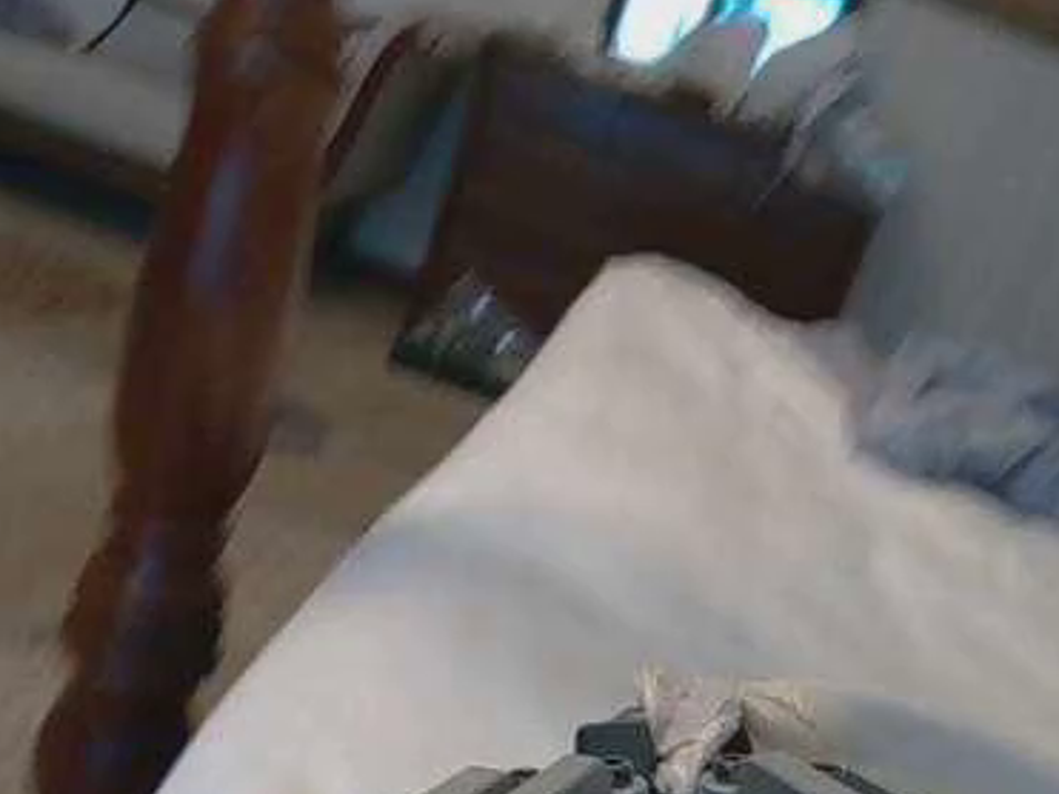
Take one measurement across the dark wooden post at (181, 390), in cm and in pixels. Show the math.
Actual span ≈ 8.2 cm
Edge pixels: (124, 377), (266, 409)
Span in pixels = √((266 − 124)² + (409 − 377)²) = 146 px
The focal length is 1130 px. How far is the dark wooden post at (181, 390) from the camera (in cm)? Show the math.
Depth = focal length × actual span / span in pixels = 1130 × 8.2 / 146 = 63.5 cm
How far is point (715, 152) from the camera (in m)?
3.02
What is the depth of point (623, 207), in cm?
309.7
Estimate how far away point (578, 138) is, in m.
3.05
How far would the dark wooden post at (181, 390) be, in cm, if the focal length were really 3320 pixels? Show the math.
Depth = focal length × actual span / span in pixels = 3320 × 8.2 / 146 = 186.5 cm
